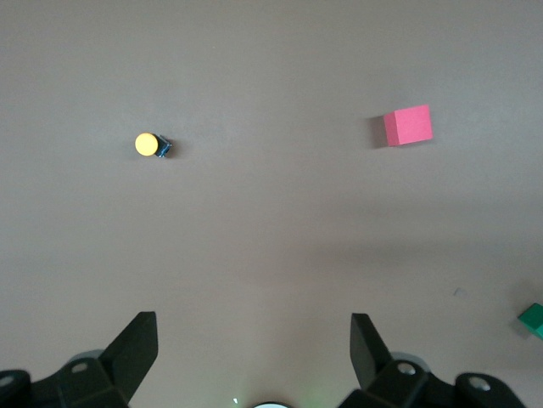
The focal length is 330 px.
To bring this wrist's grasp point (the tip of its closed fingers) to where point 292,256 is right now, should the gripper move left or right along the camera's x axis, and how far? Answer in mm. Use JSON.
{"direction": "right", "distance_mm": 47}

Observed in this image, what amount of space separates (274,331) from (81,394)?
63.2 cm

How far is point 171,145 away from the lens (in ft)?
2.088

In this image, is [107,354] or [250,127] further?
[250,127]

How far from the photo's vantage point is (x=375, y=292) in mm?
672

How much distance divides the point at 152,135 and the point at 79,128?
0.187 meters

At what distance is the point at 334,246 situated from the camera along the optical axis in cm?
65.9

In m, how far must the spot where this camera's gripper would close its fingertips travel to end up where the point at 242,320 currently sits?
0.552

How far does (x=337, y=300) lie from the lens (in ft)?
2.218

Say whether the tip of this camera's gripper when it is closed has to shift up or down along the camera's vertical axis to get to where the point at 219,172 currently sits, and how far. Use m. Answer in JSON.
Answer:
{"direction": "up", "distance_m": 0.131}

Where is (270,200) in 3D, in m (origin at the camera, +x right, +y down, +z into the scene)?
(-0.008, -0.015, 0.648)

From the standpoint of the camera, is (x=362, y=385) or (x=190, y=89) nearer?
(x=362, y=385)

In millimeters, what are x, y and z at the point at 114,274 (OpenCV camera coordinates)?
(-331, 139, 676)

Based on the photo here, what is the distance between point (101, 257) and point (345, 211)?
0.505 m

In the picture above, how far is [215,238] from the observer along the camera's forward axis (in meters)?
0.661

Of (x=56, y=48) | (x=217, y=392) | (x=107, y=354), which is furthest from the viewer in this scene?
(x=217, y=392)

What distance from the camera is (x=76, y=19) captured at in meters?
0.605

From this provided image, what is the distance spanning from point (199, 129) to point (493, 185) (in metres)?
0.581

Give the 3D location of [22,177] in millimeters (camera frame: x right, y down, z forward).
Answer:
(-502, -60, 649)

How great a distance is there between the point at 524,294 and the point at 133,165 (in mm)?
831

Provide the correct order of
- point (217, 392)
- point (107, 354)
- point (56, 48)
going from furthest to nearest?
point (217, 392) > point (56, 48) > point (107, 354)

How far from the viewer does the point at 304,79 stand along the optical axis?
2.015 ft

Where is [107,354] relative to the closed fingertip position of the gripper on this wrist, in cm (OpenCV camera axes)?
(-4.9, -1.0, -4.8)

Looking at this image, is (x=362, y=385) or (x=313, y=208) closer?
(x=362, y=385)

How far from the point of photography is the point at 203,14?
1.971ft

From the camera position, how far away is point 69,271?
0.676 meters

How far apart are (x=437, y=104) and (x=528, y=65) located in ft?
0.575
